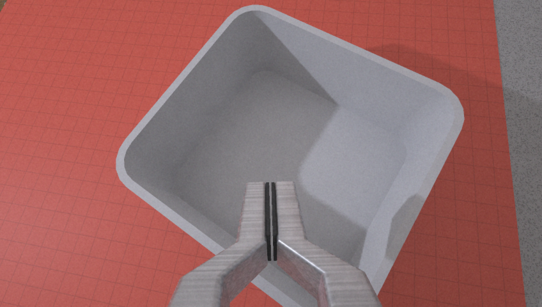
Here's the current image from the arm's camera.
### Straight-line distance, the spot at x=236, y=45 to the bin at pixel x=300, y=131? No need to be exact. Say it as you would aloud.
nine centimetres

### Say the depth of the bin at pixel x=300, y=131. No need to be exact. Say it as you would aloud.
twenty-four centimetres

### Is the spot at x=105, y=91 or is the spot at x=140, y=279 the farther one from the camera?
the spot at x=105, y=91

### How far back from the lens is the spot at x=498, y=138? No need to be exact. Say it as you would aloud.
twenty-three centimetres

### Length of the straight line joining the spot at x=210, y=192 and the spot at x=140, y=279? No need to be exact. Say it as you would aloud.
nine centimetres

